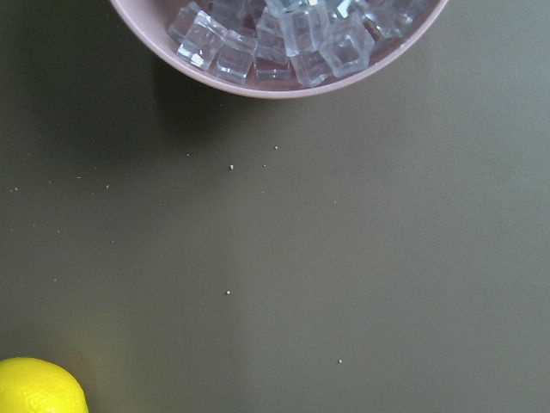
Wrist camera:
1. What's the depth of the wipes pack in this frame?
wipes pack not visible
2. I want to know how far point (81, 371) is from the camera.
about 33.1 centimeters
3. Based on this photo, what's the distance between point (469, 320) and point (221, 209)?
about 21.8 centimeters
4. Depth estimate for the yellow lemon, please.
about 28.4 centimeters
